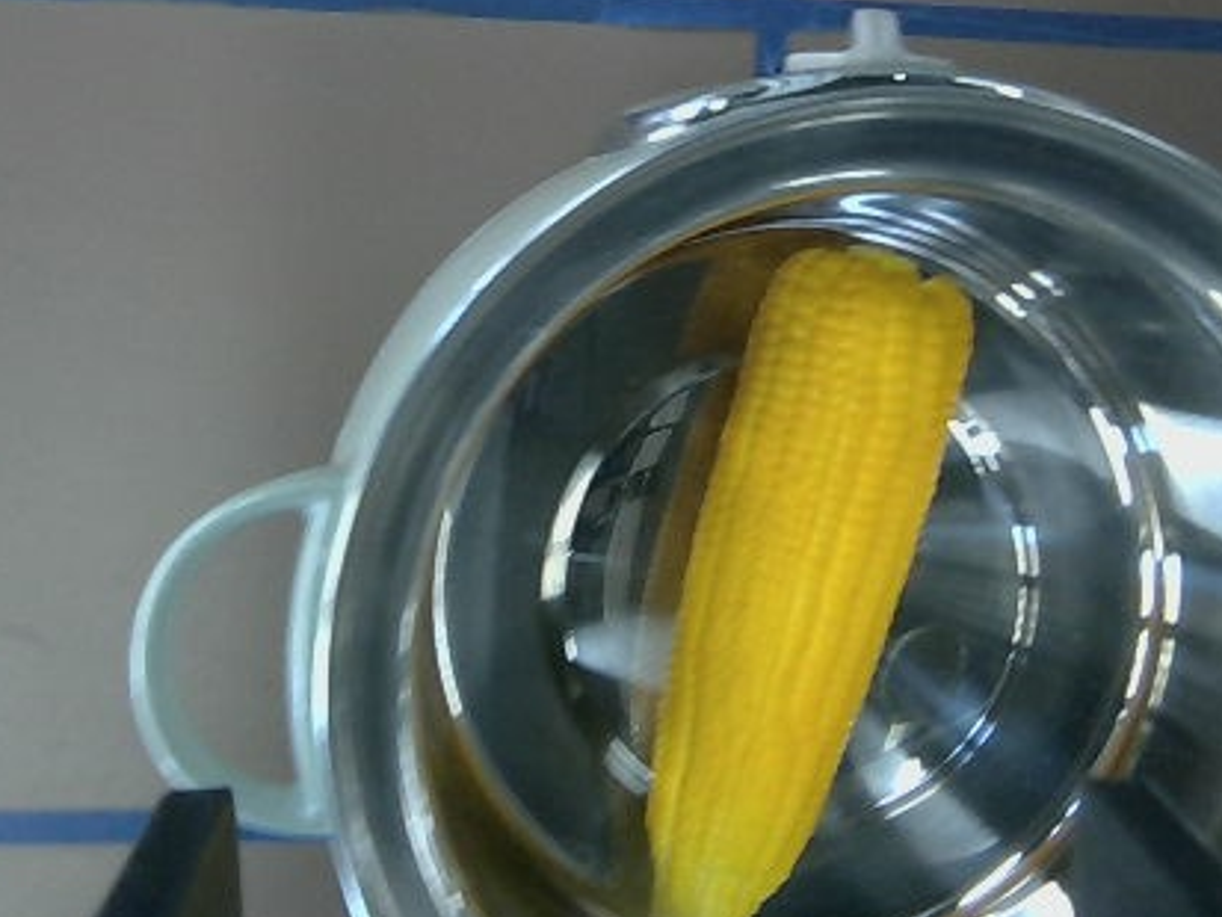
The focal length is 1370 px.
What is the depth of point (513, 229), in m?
0.273
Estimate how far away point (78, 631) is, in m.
0.385
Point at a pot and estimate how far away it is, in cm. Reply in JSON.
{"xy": [1190, 584], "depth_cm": 34.2}
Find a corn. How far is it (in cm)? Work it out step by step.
Pixel: (821, 480)
Opposite edges: (684, 586), (883, 642)
Span in pixels = sqrt((883 - 684)^2 + (642 - 586)^2) = 207 px
True span ≈ 4.8 cm
Depth = focal length * true span / span in pixels = 1370 * 4.8 / 207 = 31.8 cm
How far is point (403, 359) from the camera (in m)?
0.267
